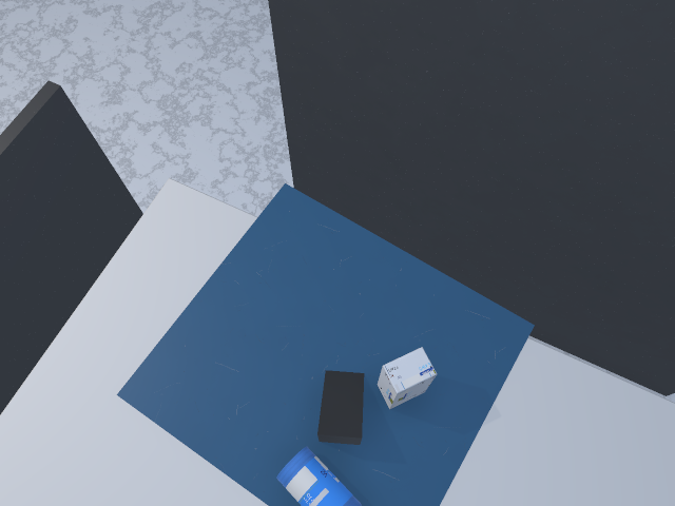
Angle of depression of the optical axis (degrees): 66
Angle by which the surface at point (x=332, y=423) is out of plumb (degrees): 52
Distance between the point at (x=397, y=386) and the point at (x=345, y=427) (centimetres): 8
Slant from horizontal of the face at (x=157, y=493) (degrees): 0
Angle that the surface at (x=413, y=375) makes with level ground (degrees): 0
